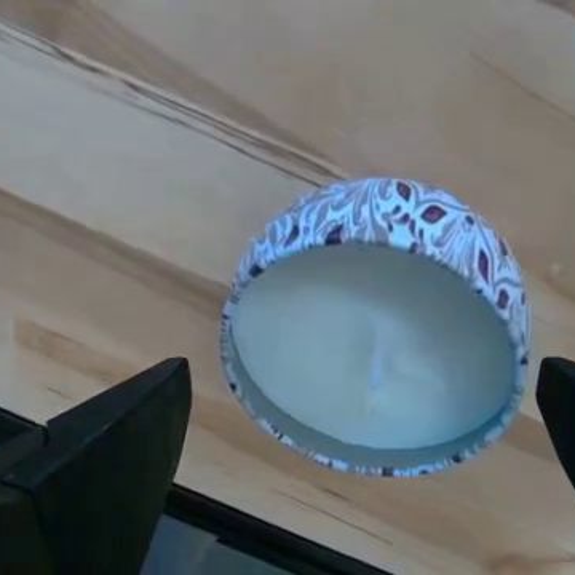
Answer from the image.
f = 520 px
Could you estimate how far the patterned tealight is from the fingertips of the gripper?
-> 0.002 metres
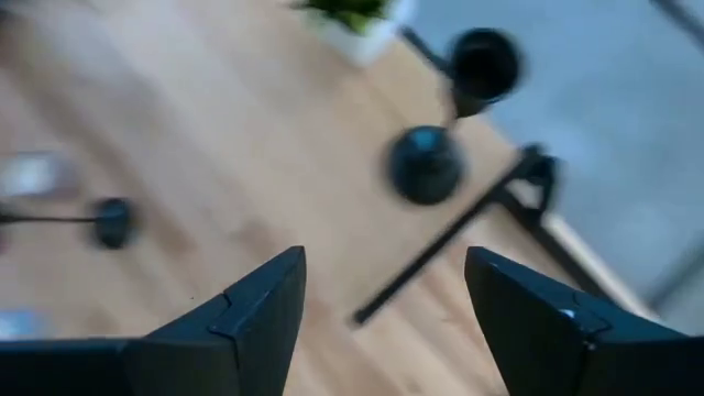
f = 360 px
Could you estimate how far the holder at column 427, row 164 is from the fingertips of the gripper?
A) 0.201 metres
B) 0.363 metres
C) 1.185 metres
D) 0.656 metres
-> A)
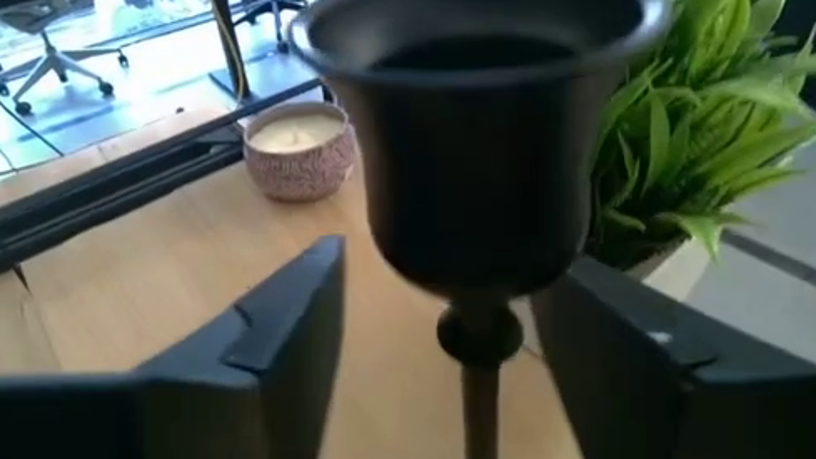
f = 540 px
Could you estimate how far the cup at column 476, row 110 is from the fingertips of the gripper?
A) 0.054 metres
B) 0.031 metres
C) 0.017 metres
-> A)
